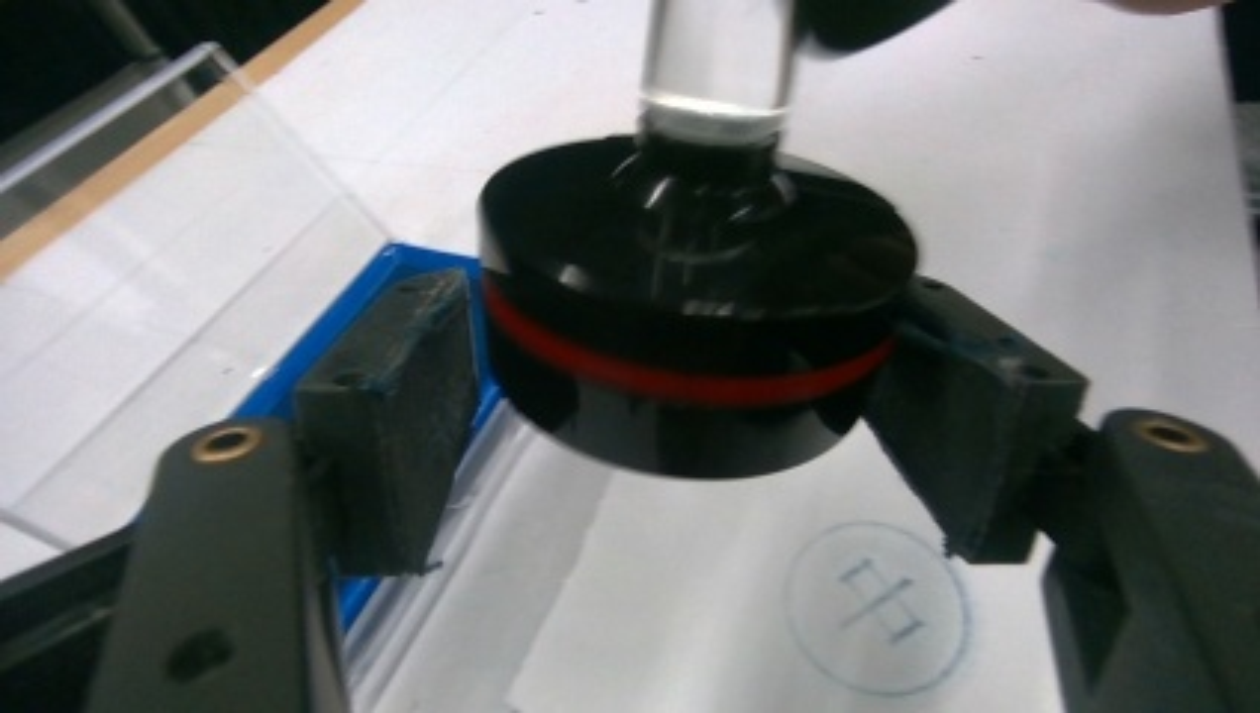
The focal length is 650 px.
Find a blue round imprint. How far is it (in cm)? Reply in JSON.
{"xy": [872, 595], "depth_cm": 14.7}
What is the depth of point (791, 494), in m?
0.17
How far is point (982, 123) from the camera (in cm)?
24.7
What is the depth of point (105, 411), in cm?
24.2
